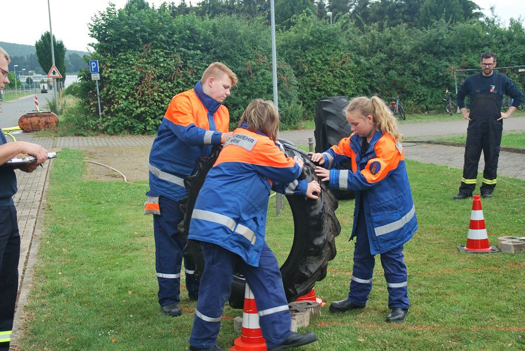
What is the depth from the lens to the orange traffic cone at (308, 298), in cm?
473.4
